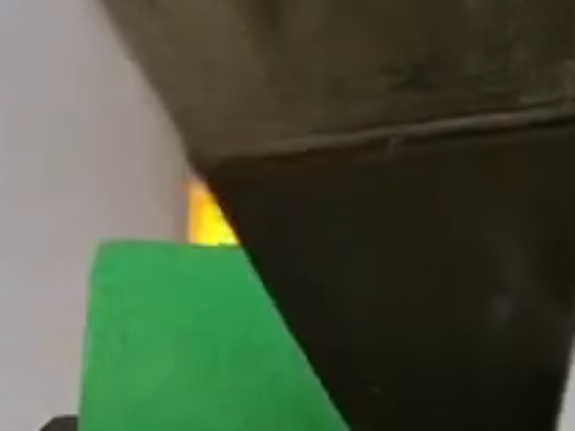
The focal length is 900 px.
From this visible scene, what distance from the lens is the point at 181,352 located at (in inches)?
3.76

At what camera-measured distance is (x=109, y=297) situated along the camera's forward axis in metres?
0.098

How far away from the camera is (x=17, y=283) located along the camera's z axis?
0.997 ft

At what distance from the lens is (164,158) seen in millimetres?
336

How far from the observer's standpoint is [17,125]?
1.004 ft

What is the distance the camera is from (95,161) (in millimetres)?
320

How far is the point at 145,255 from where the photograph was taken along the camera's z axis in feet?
0.332

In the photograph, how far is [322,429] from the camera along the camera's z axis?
0.094 m

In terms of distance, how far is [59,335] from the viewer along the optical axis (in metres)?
0.311
